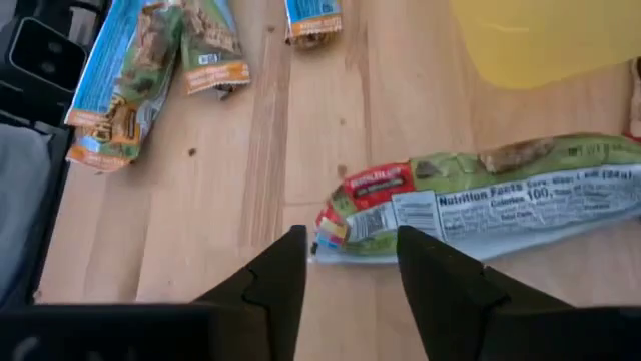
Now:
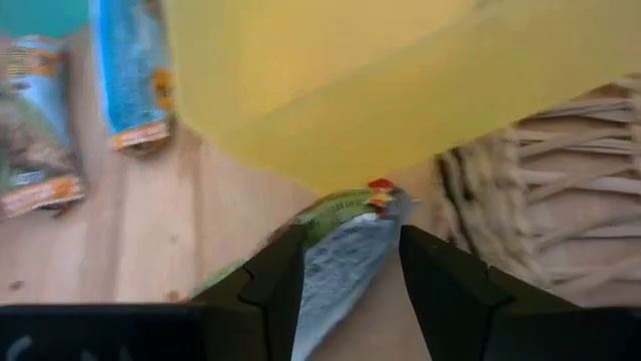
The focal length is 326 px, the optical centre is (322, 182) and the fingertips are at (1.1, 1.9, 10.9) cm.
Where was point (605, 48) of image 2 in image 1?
out of view
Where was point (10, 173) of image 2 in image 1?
[191, 54]
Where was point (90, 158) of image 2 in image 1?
[251, 52]
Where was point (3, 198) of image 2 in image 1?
[188, 75]
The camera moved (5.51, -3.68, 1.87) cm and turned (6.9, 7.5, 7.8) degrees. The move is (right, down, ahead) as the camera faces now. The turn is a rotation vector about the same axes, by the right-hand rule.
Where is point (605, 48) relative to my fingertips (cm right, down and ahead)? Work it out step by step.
Same point in image 1: out of view, so can't triangulate
Depth by eye ~ 9.5 cm
Right of the camera = (x - centre x) * depth / focal length = (605 - 322) * 9.5 / 326 = 8.2 cm
Down from the camera = (y - centre y) * depth / focal length = (48 - 182) * 9.5 / 326 = -3.9 cm
From the fingertips = (right, down, depth) - fingertips = (8.2, -3.9, 9.5) - (1.1, 1.9, 10.9) = (7.1, -5.8, -1.4) cm
Between the fingers? no
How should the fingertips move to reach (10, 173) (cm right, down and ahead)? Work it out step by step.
Same point in image 1: (191, 54)
Lens distortion: small
Without the rotation = (191, 54) rotated by (-6.9, -7.5, -7.8) degrees = (130, 113)
Parallax in x = 130 - 10 = 120 px
Pixels from centre = 130 - 322 = -192 px
Depth = (focal length * move right - pixels from centre * move ahead) / parallax = (326 * 5.51 - (-192) * 1.87) / 120 = (1796.26 - (-359.04)) / 120 = 2155.3 / 120 = 18.0 cm
Right of the camera ~ -17.4 cm
Down from the camera ~ -0.5 cm
From the fingertips = (right, down, depth) - fingertips = (-17.4, -0.5, 18.0) - (1.1, 1.9, 10.9) = (-18.5, -2.4, 7.1) cm
Between the fingers? no
